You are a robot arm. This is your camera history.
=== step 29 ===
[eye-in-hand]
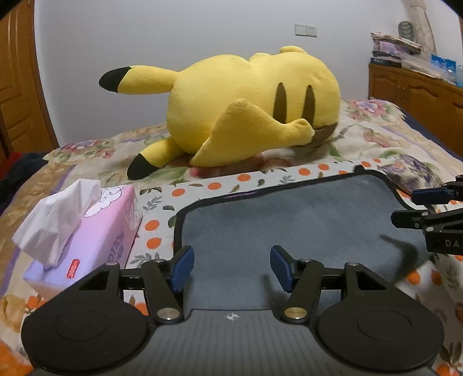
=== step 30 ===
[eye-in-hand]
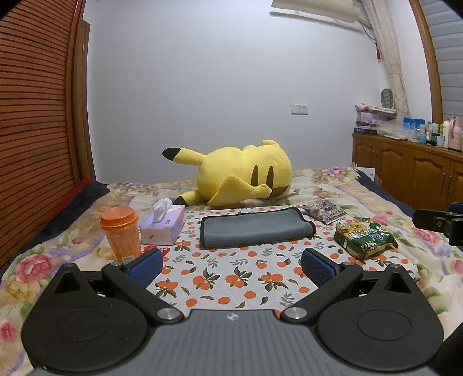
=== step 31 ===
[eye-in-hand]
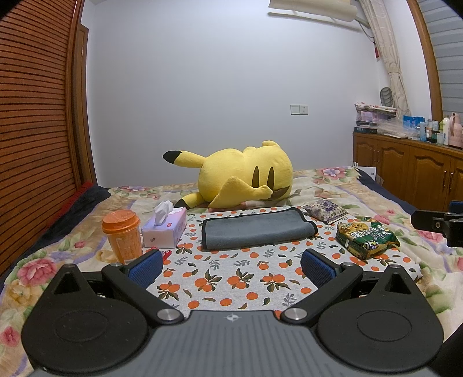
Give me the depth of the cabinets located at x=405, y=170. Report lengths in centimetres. 121.2
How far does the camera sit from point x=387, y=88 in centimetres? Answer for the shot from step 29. 117.0
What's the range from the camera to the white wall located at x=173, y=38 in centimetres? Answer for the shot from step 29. 106.6
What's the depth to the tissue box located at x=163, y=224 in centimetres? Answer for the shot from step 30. 53.1
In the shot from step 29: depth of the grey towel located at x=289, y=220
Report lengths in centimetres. 24.1
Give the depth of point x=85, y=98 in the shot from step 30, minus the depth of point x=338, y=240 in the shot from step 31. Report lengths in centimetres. 99.6
